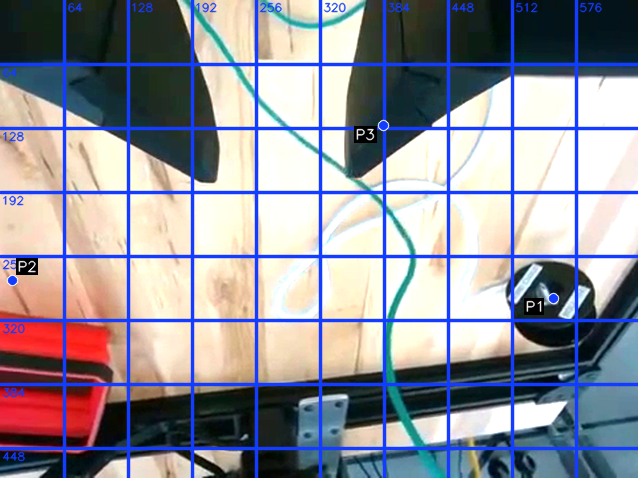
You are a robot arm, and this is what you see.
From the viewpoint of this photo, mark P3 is 73 mm away.
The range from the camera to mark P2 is 306 mm.
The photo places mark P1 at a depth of 361 mm.
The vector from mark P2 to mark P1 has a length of 421 mm.
